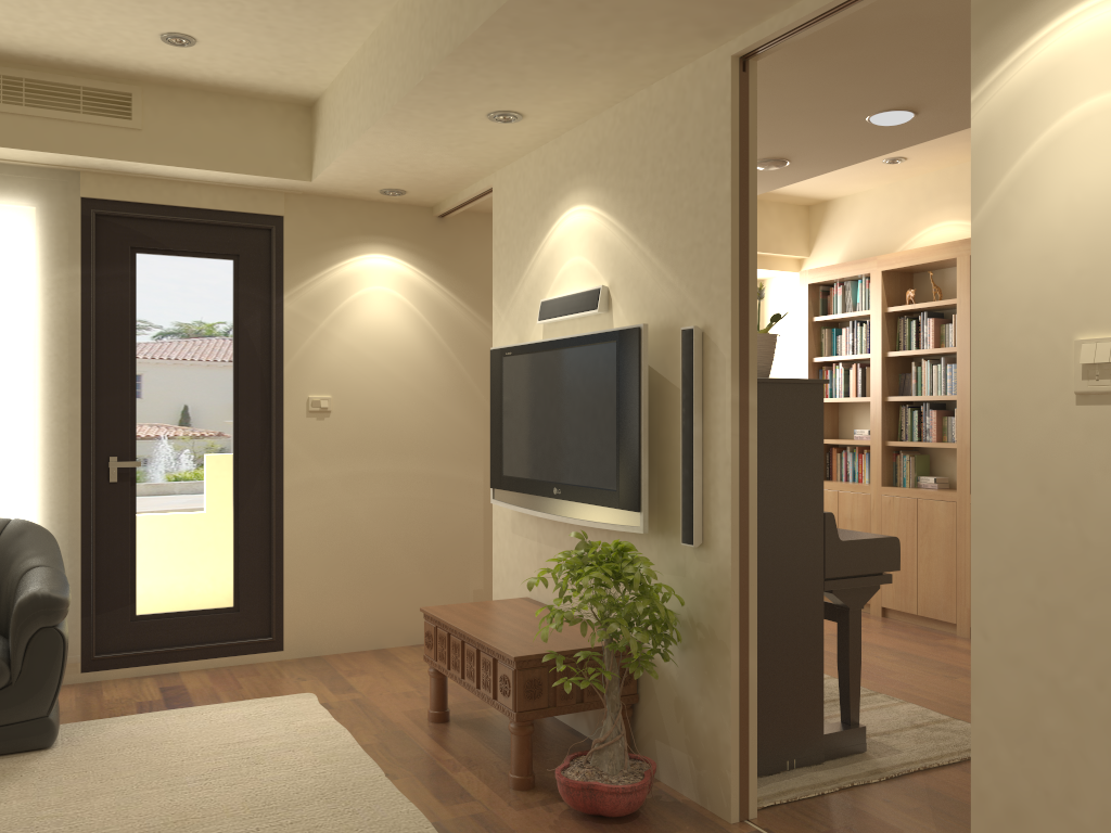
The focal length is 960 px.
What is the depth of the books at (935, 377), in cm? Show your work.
Endpoints: (936, 364), (935, 395)
True size ≈ 20.4 cm
Size in pixels = √((936 − 935)² + (395 − 364)²) = 31 px
Depth = focal length × true size ÷ size in pixels = 960 × 20.4 ÷ 31 = 631.7 cm
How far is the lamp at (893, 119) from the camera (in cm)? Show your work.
Endpoints: (865, 119), (915, 114)
True size ≈ 20.7 cm
Size in pixels = √((915 − 865)² + (119 − 114)²) = 50 px
Depth = focal length × true size ÷ size in pixels = 960 × 20.7 ÷ 50 = 397.4 cm
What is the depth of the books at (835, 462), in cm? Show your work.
Endpoints: (836, 447), (837, 481)
True size ≈ 25.2 cm
Size in pixels = √((837 − 836)² + (481 − 447)²) = 34 px
Depth = focal length × true size ÷ size in pixels = 960 × 25.2 ÷ 34 = 711.5 cm
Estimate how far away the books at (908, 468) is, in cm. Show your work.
Endpoints: (905, 453), (908, 487)
True size ≈ 23.5 cm
Size in pixels = √((908 − 905)² + (487 − 453)²) = 34 px
Depth = focal length × true size ÷ size in pixels = 960 × 23.5 ÷ 34 = 663.5 cm
